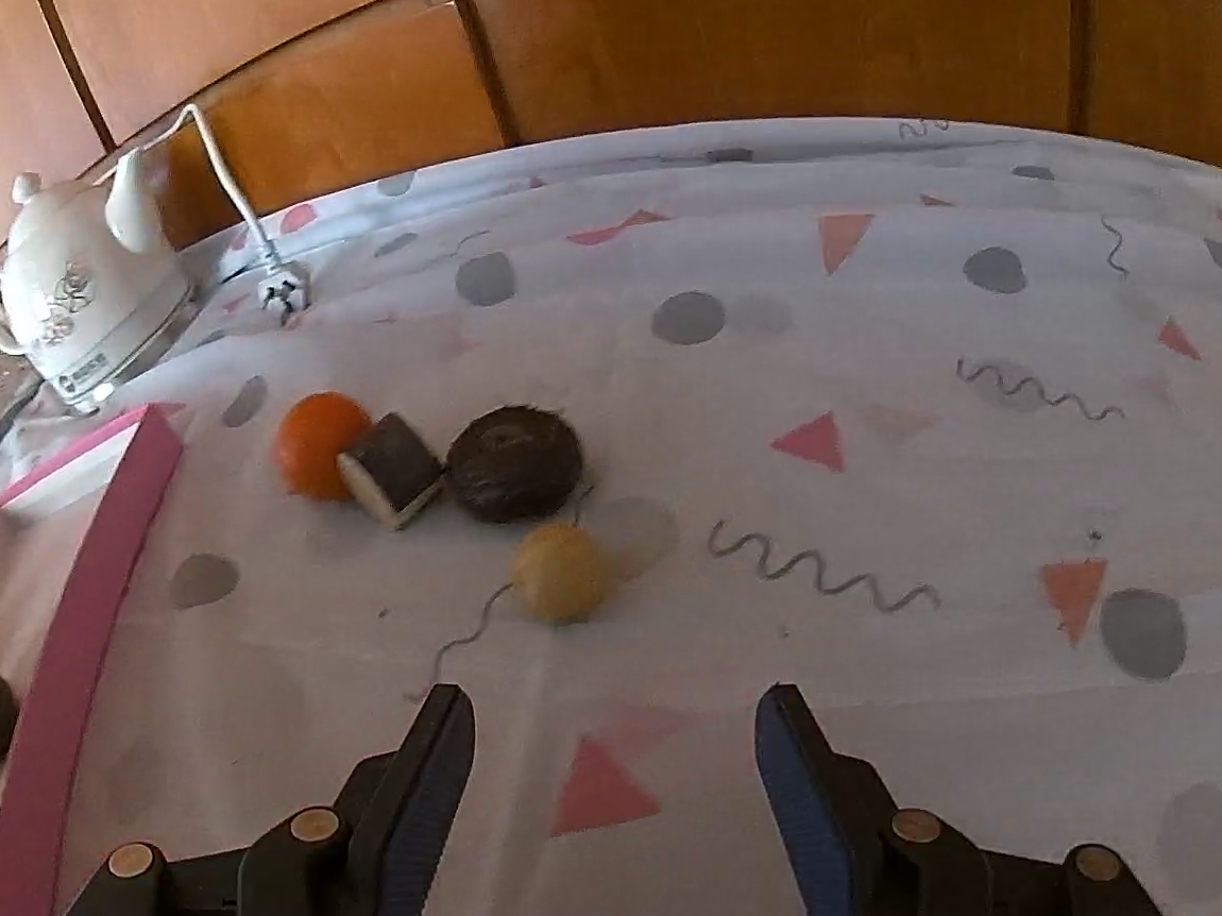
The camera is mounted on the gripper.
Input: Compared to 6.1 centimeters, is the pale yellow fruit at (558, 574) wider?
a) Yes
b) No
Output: b)
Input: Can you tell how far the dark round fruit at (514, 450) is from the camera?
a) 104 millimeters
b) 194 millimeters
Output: b)
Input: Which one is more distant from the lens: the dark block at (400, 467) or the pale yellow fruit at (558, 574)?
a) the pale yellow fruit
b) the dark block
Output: b)
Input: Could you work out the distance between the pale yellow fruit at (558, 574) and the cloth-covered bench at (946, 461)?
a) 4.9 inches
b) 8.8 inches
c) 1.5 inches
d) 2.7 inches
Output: a)
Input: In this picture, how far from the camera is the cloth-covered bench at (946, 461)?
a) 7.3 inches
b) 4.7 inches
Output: a)
